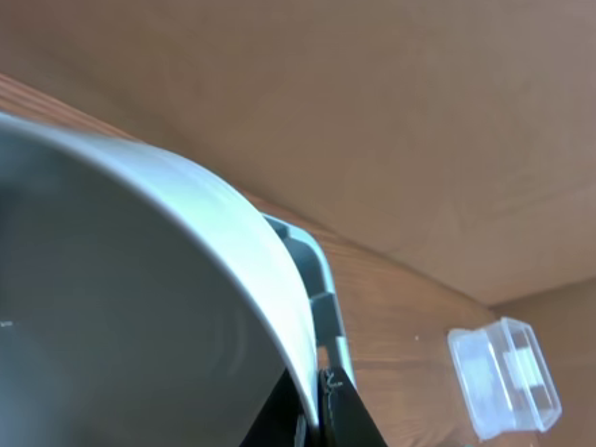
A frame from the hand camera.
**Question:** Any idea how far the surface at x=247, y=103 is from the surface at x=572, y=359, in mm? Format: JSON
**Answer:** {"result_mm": 1179}

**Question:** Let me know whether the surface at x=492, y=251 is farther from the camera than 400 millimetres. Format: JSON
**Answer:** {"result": true}

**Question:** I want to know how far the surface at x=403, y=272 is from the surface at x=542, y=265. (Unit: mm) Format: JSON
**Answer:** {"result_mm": 380}

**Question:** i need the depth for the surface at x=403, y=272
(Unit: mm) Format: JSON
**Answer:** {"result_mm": 714}

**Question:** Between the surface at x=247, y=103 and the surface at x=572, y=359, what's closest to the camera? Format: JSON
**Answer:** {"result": "surface at x=247, y=103"}

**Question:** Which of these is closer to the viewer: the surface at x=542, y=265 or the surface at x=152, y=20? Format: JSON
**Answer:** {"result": "surface at x=152, y=20"}

